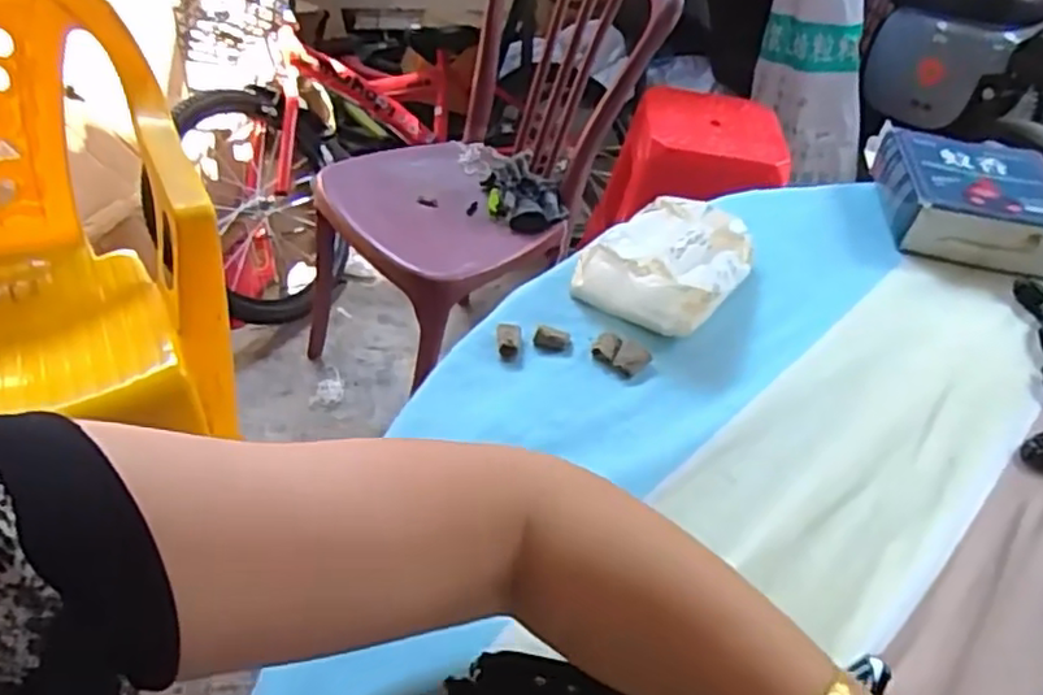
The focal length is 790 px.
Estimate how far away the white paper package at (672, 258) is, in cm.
60.5
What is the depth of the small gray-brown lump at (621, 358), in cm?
54.1
